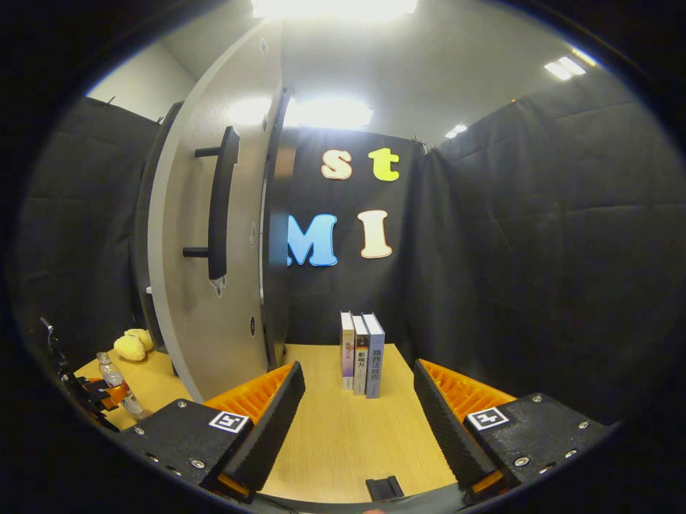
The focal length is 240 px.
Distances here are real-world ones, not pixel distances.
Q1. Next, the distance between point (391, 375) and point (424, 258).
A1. The distance is about 680 mm.

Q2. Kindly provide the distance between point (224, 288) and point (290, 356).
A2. That's roughly 675 mm.

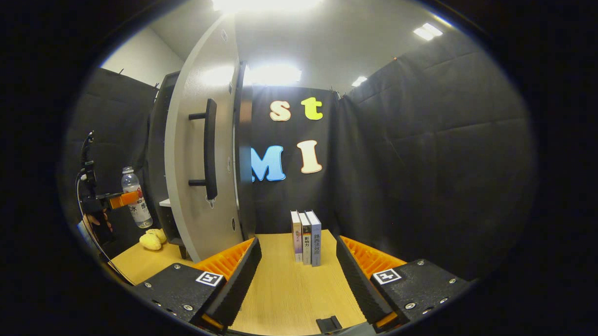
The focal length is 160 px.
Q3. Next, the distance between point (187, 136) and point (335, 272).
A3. The distance is about 714 mm.

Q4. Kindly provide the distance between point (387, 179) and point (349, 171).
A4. That's roughly 357 mm.

